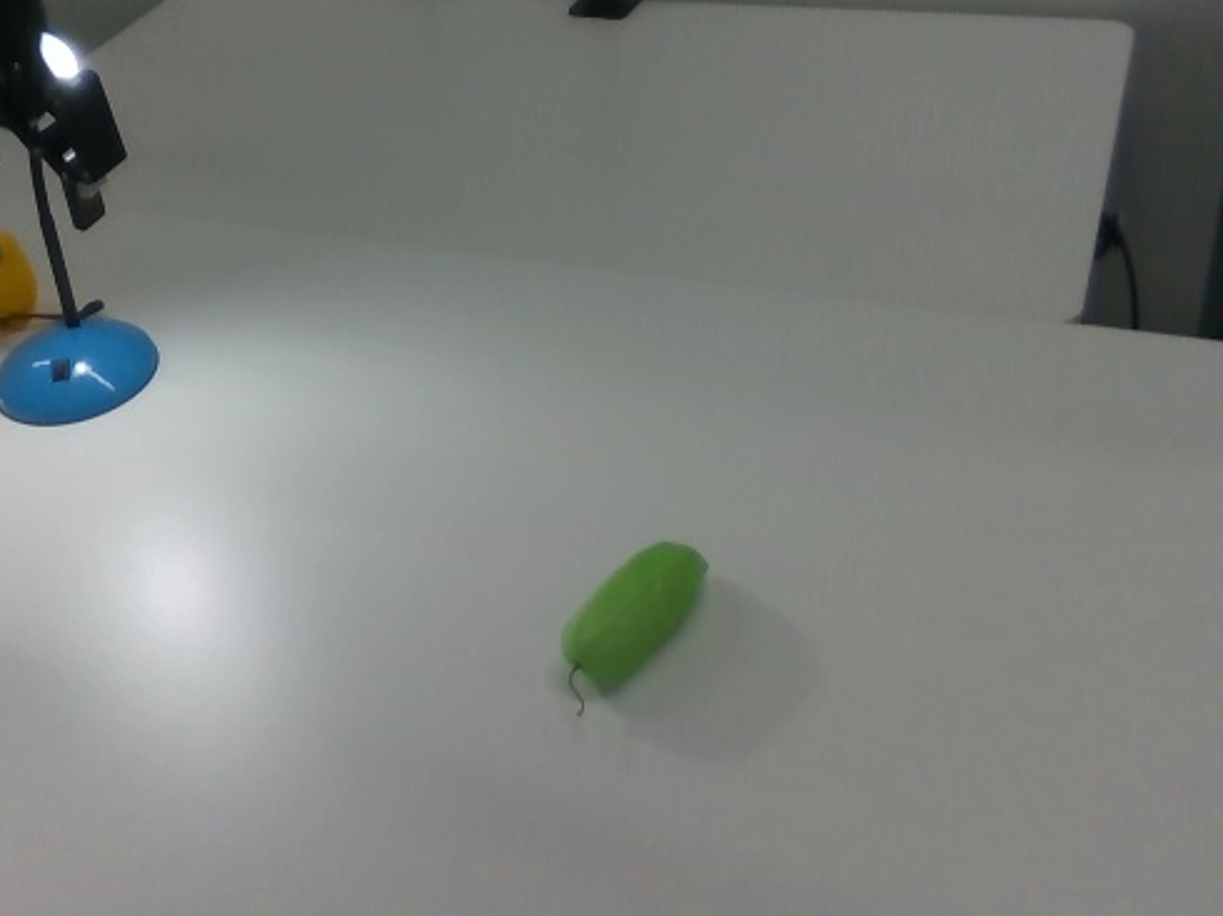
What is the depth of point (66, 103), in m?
0.82
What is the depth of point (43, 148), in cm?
85.3
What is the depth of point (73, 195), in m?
0.88
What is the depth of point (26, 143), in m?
0.86
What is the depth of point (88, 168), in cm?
84.8
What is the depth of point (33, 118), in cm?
85.6
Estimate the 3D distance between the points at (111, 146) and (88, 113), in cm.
2.4
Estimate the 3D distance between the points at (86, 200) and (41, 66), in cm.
8.4
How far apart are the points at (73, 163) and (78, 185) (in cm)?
1.7
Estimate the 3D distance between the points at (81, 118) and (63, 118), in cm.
0.9
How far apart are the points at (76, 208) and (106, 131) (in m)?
0.06
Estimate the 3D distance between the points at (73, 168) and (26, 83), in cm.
5.6
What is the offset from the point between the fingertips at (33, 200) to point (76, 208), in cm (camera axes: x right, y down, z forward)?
3.5, 0.7, -3.9
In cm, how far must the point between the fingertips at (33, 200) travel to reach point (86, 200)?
5.9
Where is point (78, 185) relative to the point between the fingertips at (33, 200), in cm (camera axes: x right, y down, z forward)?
3.8, -0.5, -4.8
